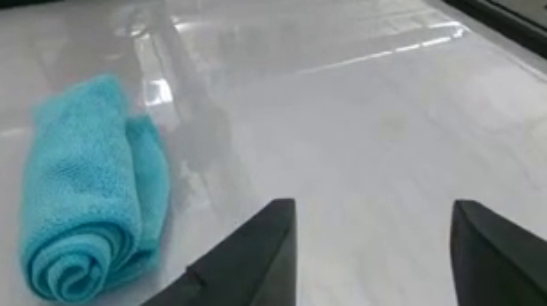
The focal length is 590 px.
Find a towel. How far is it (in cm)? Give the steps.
Position in the image: (95, 178)
Edge pixels: (24, 183), (167, 196)
Size in the image = √((167 − 24)² + (196 − 183)²) = 144 px
True size ≈ 7.6 cm
Distance = focal length × true size ÷ size in the image = 590 × 7.6 ÷ 144 = 31.1 cm
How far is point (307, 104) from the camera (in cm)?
43.6
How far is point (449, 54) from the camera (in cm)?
50.1
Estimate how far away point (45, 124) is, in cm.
32.9
